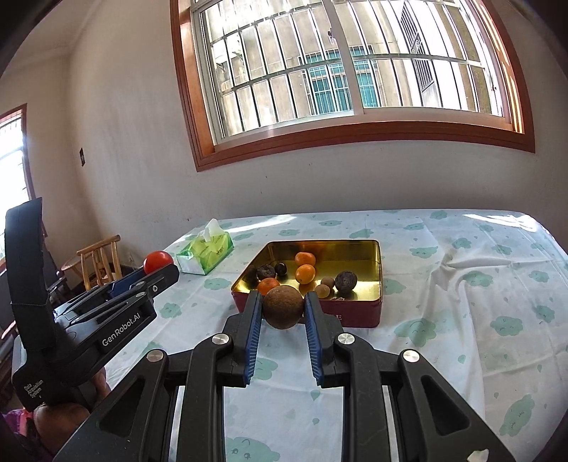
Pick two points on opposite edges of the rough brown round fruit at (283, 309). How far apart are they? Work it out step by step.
Real size ≈ 2.5 cm
Edge pixels: (283, 285), (283, 329)
Size in the image = 329 - 285 = 44 px
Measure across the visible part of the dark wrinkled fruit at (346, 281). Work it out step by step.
Real size ≈ 3.9 cm
Edge pixels: (334, 285), (357, 278)
Size in the image = √((357 - 334)² + (285 - 278)²) = 24 px
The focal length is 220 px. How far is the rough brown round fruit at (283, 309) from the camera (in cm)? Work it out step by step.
Distance from the camera = focal length × real size / size in the image = 220 × 2.5 / 44 = 12.5 cm
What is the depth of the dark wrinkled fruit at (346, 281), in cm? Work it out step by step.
Distance from the camera = focal length × real size / size in the image = 220 × 3.9 / 24 = 35.8 cm
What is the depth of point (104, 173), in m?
1.391
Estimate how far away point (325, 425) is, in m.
0.166
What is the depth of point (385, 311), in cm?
29.4
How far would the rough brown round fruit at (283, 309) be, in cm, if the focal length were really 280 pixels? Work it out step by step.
Distance from the camera = focal length × real size / size in the image = 280 × 2.5 / 44 = 15.9 cm
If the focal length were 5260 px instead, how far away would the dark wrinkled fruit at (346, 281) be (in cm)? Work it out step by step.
Distance from the camera = focal length × real size / size in the image = 5260 × 3.9 / 24 = 854.8 cm
